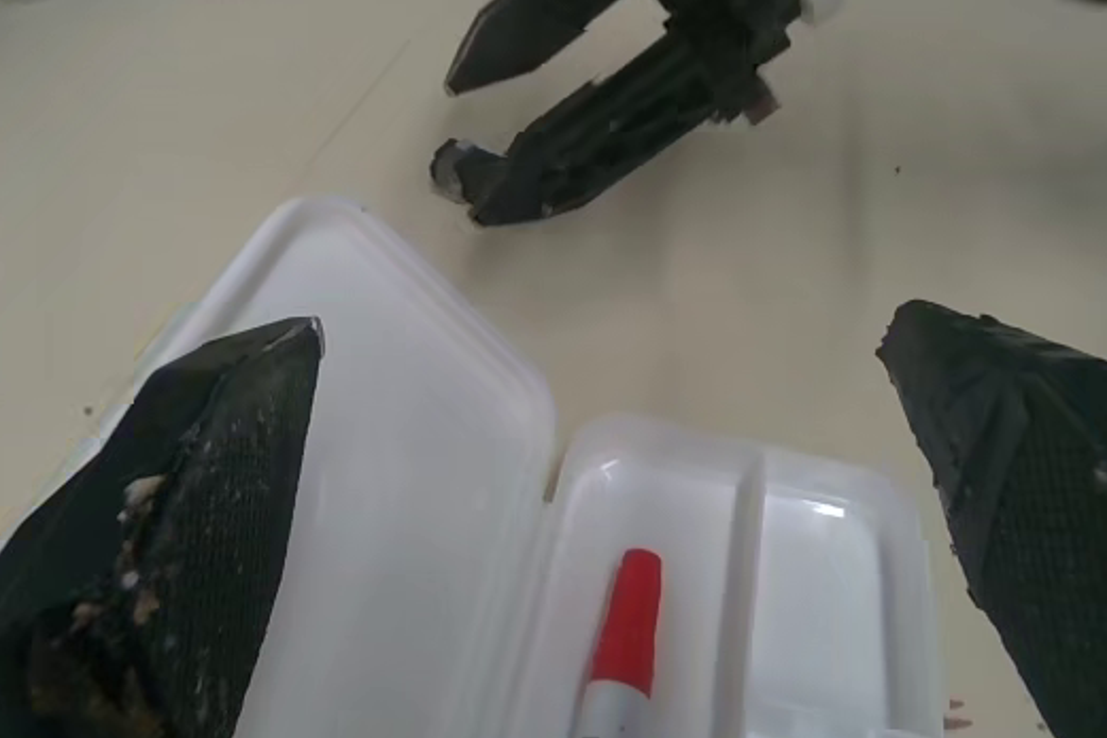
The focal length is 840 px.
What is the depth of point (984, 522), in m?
0.081
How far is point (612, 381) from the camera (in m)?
0.245
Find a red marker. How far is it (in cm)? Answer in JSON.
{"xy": [615, 702], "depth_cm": 16.9}
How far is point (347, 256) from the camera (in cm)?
18.2
